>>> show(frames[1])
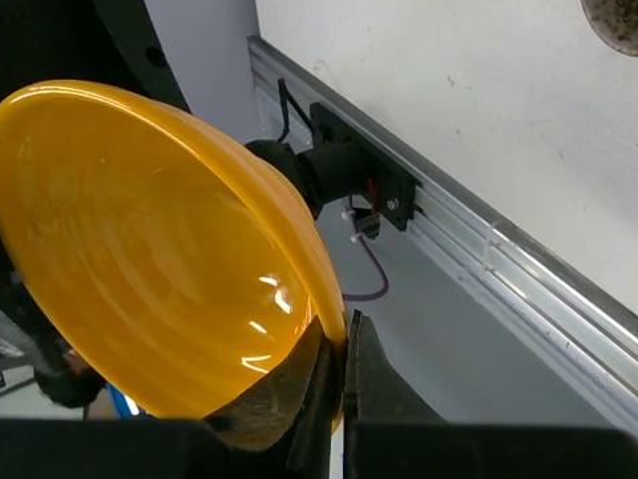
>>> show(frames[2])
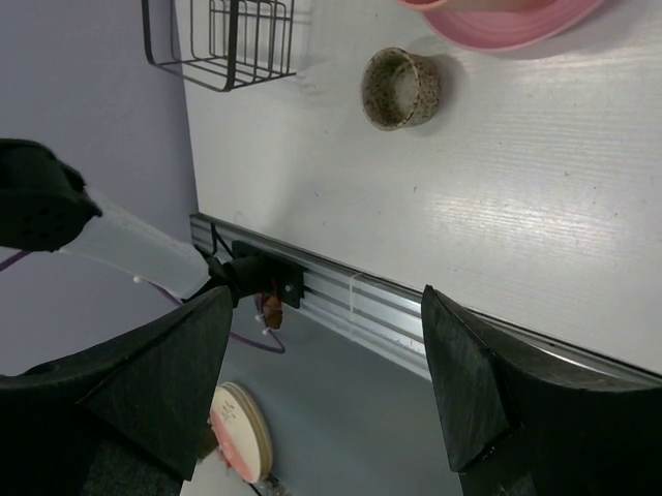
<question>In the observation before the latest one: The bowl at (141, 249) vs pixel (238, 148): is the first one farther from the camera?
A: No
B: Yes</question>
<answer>B: Yes</answer>
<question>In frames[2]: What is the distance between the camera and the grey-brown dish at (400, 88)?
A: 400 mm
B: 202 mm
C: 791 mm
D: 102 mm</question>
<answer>A: 400 mm</answer>
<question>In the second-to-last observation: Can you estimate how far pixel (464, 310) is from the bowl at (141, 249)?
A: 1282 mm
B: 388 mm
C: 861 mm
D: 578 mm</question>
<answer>B: 388 mm</answer>
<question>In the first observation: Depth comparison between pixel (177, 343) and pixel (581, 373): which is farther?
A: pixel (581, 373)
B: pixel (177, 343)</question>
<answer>A: pixel (581, 373)</answer>
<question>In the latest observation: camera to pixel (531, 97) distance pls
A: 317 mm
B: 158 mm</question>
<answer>A: 317 mm</answer>
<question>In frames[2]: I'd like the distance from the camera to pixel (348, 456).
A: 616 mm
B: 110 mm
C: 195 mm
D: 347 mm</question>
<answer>A: 616 mm</answer>
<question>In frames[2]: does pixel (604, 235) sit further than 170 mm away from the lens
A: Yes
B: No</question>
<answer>A: Yes</answer>
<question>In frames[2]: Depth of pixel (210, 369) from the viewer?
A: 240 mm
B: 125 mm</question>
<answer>B: 125 mm</answer>
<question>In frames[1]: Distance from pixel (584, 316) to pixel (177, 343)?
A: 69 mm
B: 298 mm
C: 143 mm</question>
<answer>B: 298 mm</answer>
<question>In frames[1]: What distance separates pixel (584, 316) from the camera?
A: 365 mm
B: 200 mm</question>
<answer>A: 365 mm</answer>
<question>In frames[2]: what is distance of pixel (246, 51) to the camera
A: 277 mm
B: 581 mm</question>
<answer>B: 581 mm</answer>
